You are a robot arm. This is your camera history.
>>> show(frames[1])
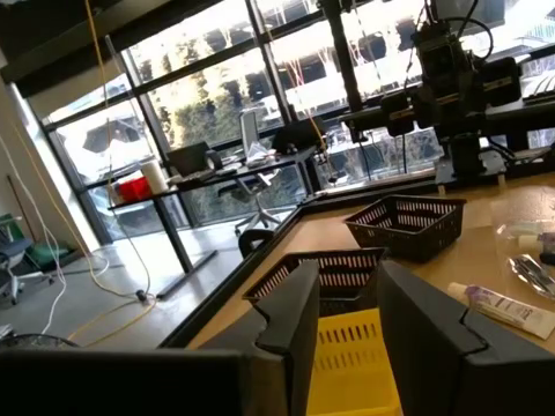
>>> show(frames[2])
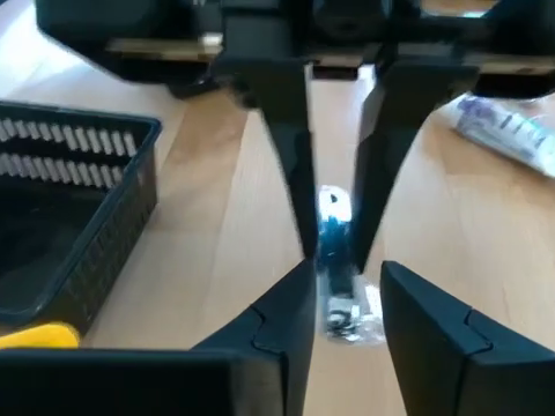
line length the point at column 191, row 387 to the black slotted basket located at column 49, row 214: 0.23 meters
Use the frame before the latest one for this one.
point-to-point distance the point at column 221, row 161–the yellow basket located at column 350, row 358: 2.28 meters
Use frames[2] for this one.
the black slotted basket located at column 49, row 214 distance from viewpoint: 0.23 meters
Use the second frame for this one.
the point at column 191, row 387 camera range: 0.04 meters
